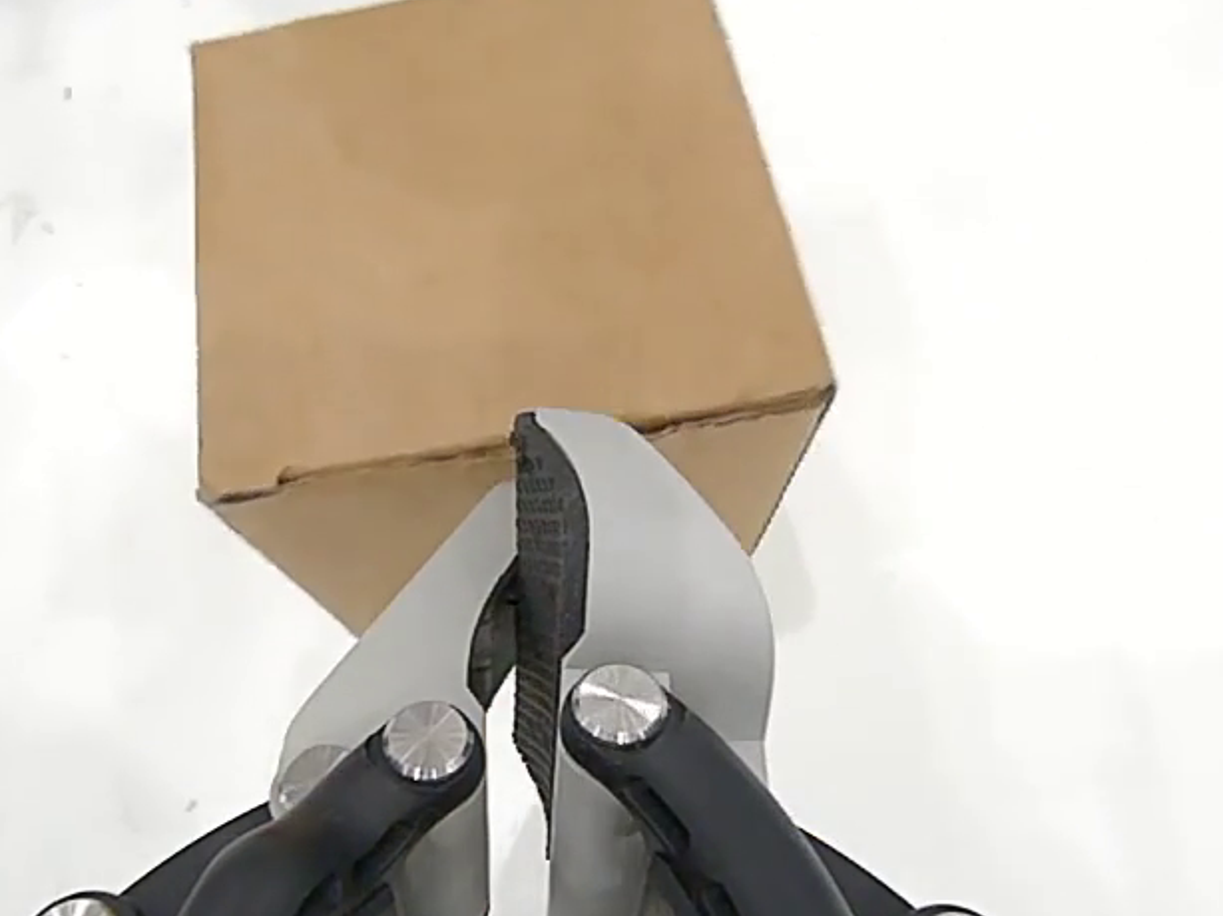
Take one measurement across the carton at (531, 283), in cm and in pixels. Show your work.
Physical size ≈ 8.1 cm
Edges: (198, 351), (789, 231)
Size in the image = √((789 - 198)² + (351 - 231)²) = 603 px
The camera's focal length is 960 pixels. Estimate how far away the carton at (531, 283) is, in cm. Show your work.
Distance from the camera = focal length × physical size / size in the image = 960 × 8.1 / 603 = 12.9 cm
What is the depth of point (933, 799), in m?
0.174
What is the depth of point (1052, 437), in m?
0.198
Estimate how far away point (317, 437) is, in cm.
12.3
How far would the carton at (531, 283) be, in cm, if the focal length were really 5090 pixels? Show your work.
Distance from the camera = focal length × physical size / size in the image = 5090 × 8.1 / 603 = 68.4 cm
